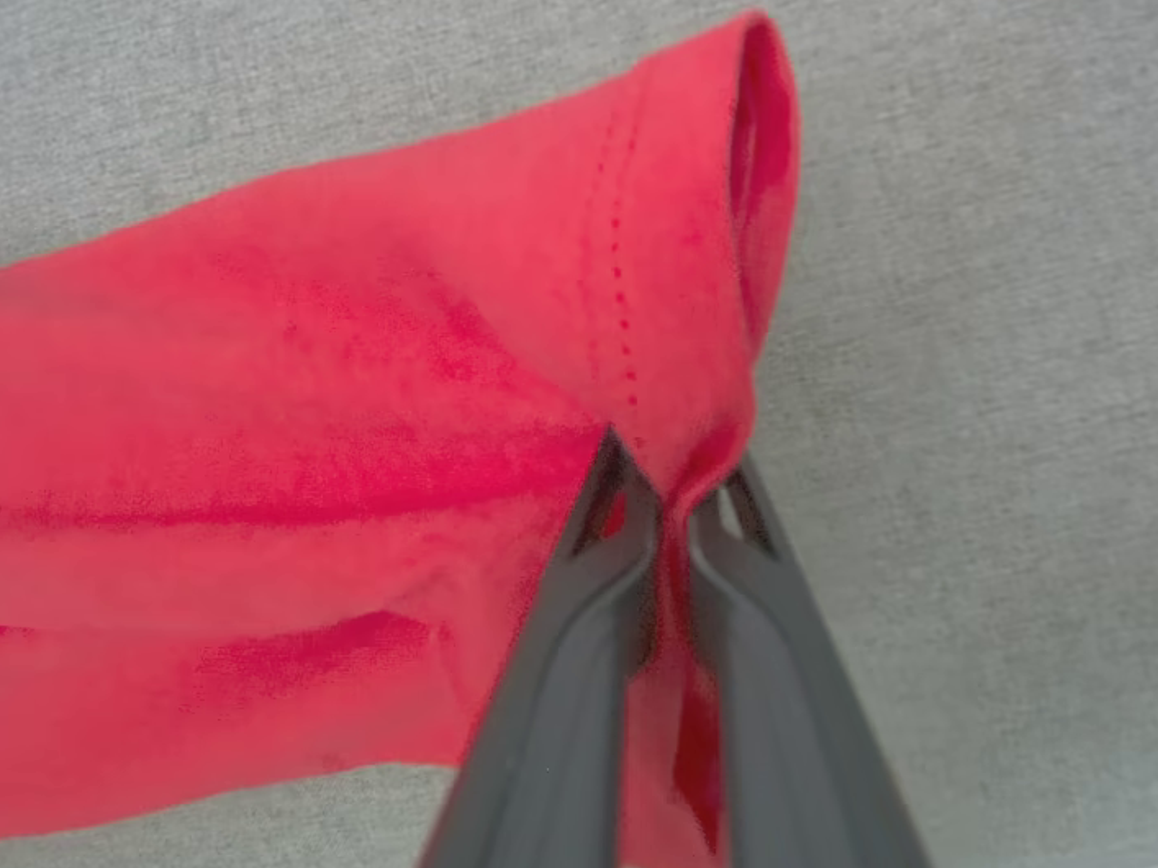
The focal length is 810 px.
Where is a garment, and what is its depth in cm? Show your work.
Location: (92, 515)
Edge pixels: (134, 229), (284, 779)
Span in the image = sqrt((284 - 134)^2 + (779 - 229)^2) = 570 px
Real span: about 13.6 cm
Depth = focal length * real span / span in the image = 810 * 13.6 / 570 = 19.3 cm
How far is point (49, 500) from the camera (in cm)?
18.9
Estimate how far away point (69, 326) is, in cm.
18.3
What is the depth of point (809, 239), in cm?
18.0
